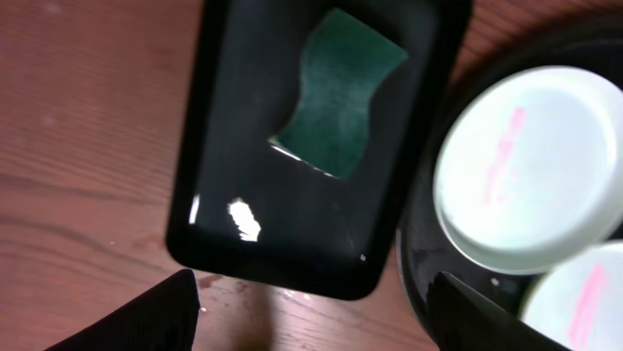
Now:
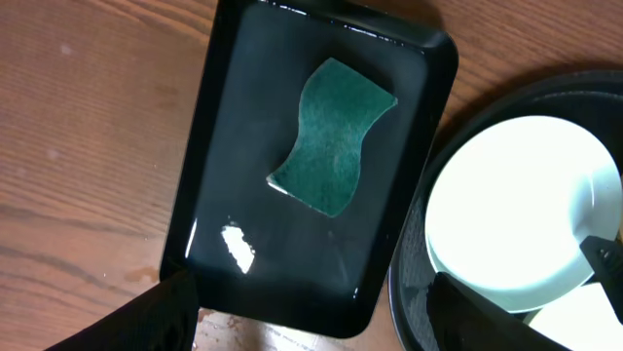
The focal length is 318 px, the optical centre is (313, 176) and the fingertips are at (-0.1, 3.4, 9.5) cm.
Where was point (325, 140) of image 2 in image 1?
[331, 98]
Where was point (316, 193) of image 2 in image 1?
[322, 155]
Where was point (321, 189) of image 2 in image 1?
[327, 151]
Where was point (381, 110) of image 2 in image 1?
[389, 65]
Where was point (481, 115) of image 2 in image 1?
[496, 68]
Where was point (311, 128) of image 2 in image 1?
[316, 86]
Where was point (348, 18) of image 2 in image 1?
out of view
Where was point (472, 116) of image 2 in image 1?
[486, 69]
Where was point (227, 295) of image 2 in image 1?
[234, 262]
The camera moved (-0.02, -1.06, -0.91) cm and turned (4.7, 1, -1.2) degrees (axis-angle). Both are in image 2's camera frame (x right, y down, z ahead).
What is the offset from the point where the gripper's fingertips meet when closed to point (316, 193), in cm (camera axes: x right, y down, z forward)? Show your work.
In image 1: (322, 155)
Lens distortion: small
Corrected for the turn = (322, 155) rotated by (-4.7, -1, 1.2) degrees = (317, 181)
Shift in y = 181 − 193 = -12 px
Pixels from centre = 181 − 176 = 5 px
Depth = (focal length × move down − pixels from centre × move ahead) ÷ shift = (318 × (-1.06) − 5 × (-0.91)) ÷ (-12) = (-337.08 − (-4.55)) ÷ (-12) = -332.53 ÷ (-12) = 27.7 cm
Right of the camera = (x − centre x) × depth ÷ focal length = (316 − 313) × 27.7 ÷ 318 = 0.3 cm
Down from the camera = (y − centre y) × depth ÷ focal length = (193 − 176) × 27.7 ÷ 318 = 1.5 cm
Offset = (right, down, depth) − fingertips = (0.3, 1.5, 27.7) − (-0.1, 3.4, 9.5) = (0.4, -1.9, 18.2) cm
Between the fingers? no
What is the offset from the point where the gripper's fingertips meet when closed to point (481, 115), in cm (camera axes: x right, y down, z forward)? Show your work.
In image 1: (496, 68)
Lens distortion: small, but there's too little parallax to triangulate reliably
Depth by eye ≈ 27.9 cm
Right of the camera ≈ 14.9 cm
Down from the camera ≈ -5.4 cm
Offset = (right, down, depth) − fingertips = (14.9, -5.4, 27.9) − (-0.1, 3.4, 9.5) = (15.0, -8.8, 18.4) cm
Between the fingers? no
